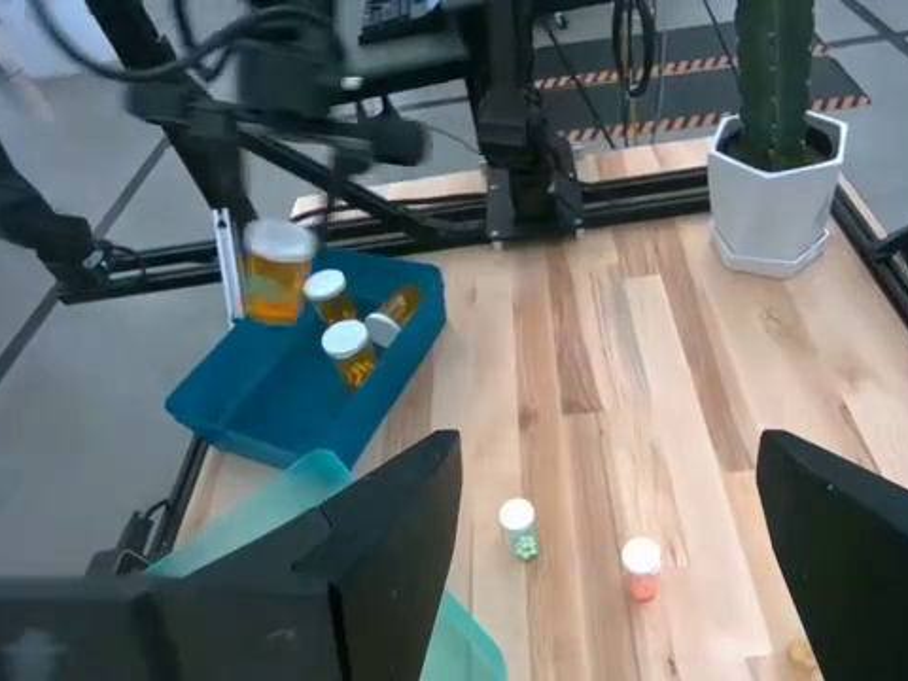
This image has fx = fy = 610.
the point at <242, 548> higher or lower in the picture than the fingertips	lower
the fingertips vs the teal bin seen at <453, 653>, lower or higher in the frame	higher
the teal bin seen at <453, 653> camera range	0.462 m
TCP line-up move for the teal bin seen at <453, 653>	left by 0.081 m / down by 0.329 m
